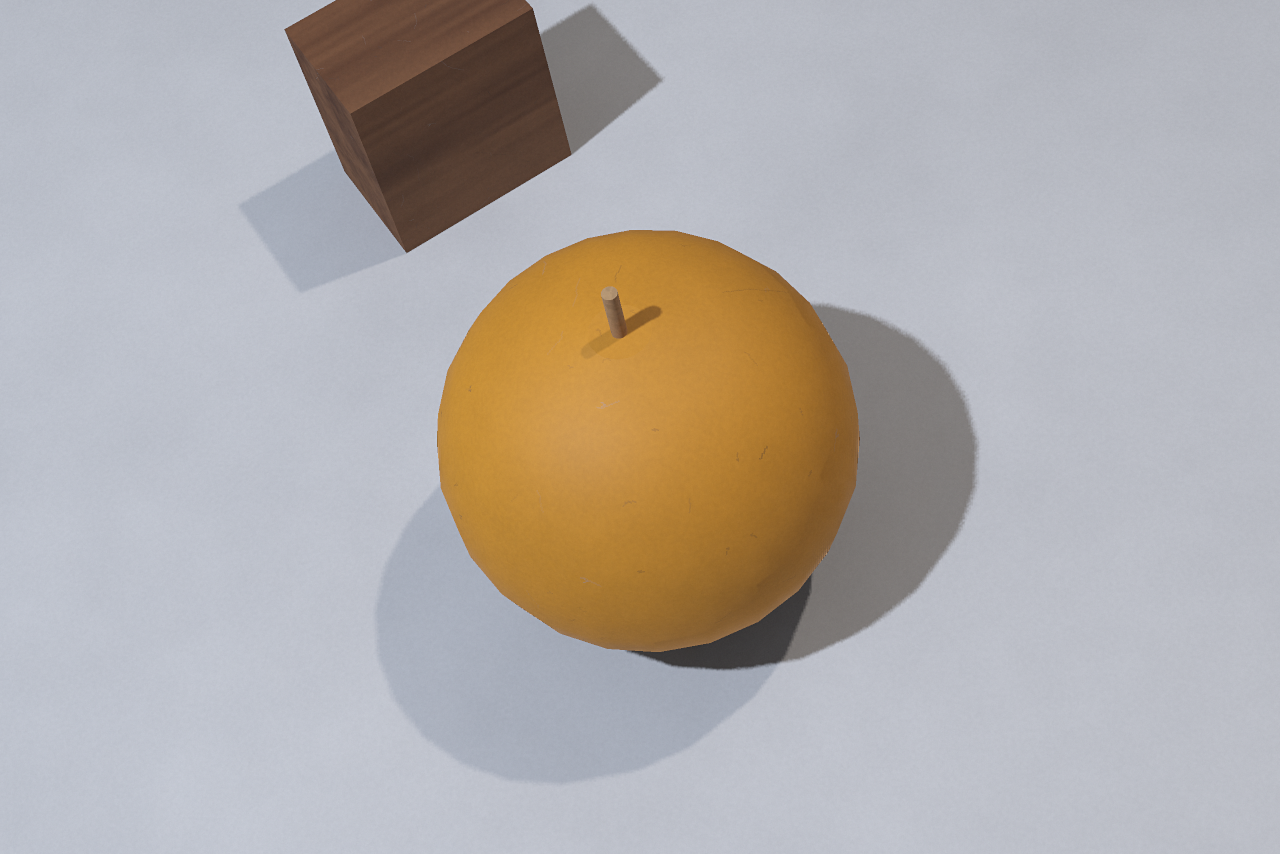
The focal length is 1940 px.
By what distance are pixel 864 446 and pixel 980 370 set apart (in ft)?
0.087

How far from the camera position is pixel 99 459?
1.230ft

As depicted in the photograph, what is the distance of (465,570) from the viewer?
0.351 meters

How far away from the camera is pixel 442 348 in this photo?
0.377 metres

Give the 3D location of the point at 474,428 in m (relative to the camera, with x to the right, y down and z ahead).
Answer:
(-0.026, 0.000, 0.301)

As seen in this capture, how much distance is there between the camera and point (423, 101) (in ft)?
1.191

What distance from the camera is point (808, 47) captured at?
1.327 ft

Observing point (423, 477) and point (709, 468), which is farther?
point (423, 477)

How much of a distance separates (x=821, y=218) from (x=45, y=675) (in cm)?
17.0

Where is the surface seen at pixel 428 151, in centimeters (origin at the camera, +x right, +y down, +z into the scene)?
(-4.1, -5.3, 37.3)

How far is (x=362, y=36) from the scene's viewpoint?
0.364 metres

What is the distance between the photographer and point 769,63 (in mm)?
404

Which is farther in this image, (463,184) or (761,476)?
(463,184)

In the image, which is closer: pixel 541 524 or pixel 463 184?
pixel 541 524

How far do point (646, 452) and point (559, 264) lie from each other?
0.128ft

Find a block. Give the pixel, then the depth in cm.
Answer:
(432,104), 36.5 cm

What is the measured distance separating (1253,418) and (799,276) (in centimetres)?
8.8

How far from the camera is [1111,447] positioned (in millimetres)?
346
